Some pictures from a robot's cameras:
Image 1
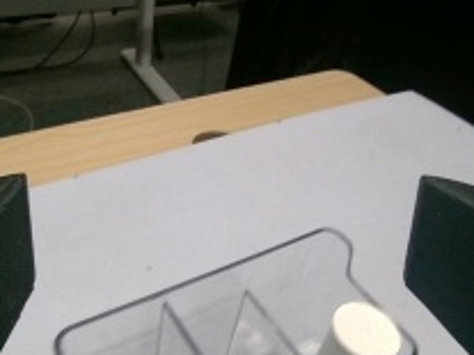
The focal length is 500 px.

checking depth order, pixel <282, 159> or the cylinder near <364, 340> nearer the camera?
cylinder near <364, 340>
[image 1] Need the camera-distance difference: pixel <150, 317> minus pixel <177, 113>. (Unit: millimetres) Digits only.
-322
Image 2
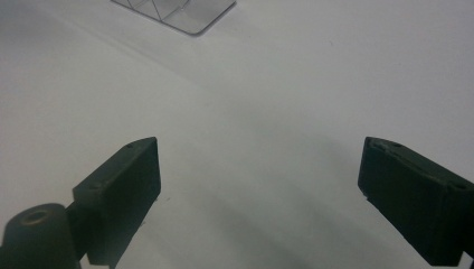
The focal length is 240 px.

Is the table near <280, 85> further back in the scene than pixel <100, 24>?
no
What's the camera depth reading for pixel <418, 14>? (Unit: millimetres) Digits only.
190
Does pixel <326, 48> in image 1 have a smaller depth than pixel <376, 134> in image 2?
no
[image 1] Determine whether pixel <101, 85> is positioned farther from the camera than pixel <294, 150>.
yes
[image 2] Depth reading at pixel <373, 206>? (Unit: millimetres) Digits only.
123
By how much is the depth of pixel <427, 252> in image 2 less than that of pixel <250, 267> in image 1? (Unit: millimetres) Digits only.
135
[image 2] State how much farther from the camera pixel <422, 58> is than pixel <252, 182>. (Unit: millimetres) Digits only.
32
